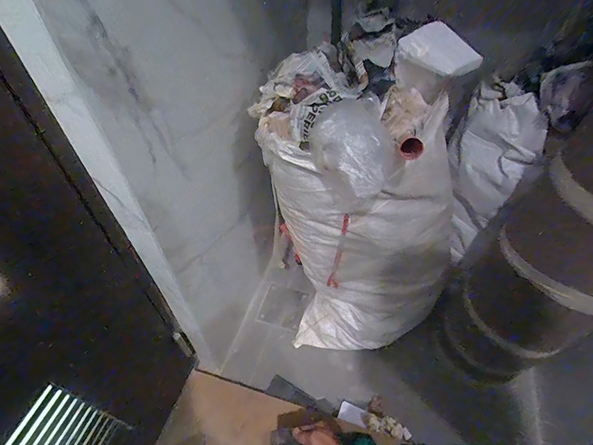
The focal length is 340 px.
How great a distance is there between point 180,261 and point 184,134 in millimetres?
195

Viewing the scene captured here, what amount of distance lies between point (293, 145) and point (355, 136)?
94mm

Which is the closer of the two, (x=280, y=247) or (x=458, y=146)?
(x=458, y=146)

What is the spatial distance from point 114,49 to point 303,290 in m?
0.817

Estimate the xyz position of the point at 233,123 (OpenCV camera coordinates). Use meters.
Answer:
(-0.120, -0.188, 0.642)

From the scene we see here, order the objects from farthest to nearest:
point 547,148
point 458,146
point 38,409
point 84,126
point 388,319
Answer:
point 388,319 → point 458,146 → point 547,148 → point 38,409 → point 84,126

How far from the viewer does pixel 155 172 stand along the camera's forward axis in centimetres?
42.4

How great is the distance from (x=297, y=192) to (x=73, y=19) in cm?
36.3

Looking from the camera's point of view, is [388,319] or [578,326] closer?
[578,326]

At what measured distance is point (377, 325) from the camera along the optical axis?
82.2 cm

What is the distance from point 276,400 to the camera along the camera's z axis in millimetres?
802

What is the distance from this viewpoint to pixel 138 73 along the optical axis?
1.178 feet

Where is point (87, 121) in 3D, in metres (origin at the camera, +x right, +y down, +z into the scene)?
(-0.199, -0.096, 0.324)

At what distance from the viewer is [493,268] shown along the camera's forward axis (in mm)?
713

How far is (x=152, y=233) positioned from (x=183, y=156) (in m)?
0.122

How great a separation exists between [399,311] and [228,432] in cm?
47.4

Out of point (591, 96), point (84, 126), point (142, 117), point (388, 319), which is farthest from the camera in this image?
point (388, 319)

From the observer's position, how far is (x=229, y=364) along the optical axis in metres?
0.867

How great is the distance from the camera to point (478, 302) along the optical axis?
28.23 inches

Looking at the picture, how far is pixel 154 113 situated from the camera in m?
0.400

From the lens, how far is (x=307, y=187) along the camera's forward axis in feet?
1.803

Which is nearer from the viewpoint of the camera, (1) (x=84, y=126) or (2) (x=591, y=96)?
(1) (x=84, y=126)

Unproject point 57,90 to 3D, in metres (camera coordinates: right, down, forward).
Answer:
(-0.215, -0.119, 0.306)
